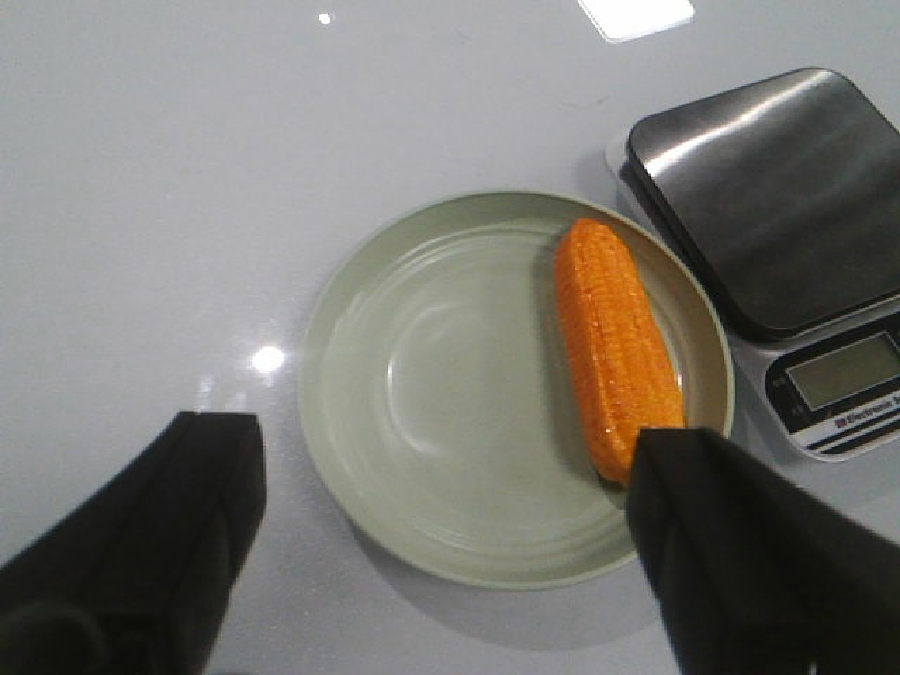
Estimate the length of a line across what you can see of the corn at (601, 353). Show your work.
Real span ≈ 4.4 cm
Opposite edges: (566, 362), (662, 338)
Span in the image = √((662 - 566)² + (362 - 338)²) = 99 px
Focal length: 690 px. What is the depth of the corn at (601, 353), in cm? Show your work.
Depth = focal length · real span / span in the image = 690 · 4.4 / 99 = 30.7 cm
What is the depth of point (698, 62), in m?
0.452
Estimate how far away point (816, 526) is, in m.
0.078
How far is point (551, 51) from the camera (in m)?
0.463
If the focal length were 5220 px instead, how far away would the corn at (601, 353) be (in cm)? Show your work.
Depth = focal length · real span / span in the image = 5220 · 4.4 / 99 = 232.0 cm
